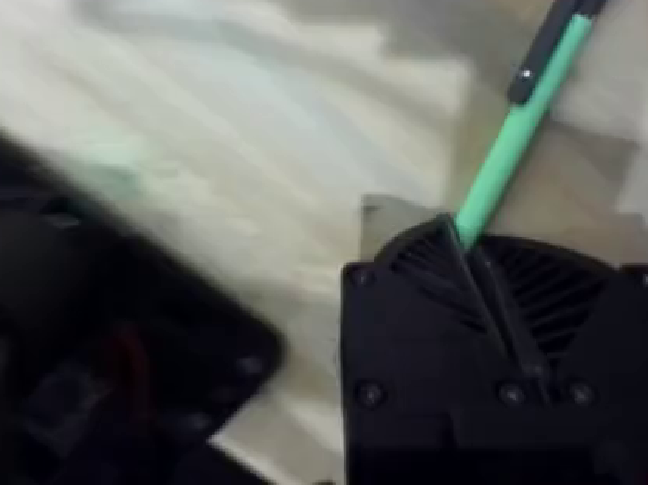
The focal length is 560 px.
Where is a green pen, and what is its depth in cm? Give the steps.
Pixel: (521, 123)
Opposite edges: (517, 71), (557, 92)
Apparent size = √((557 - 517)² + (92 - 71)²) = 45 px
Actual size ≈ 1.6 cm
Depth = focal length × actual size / apparent size = 560 × 1.6 / 45 = 19.9 cm
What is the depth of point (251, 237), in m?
0.221
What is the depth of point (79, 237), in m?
0.210
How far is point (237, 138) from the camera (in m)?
0.208
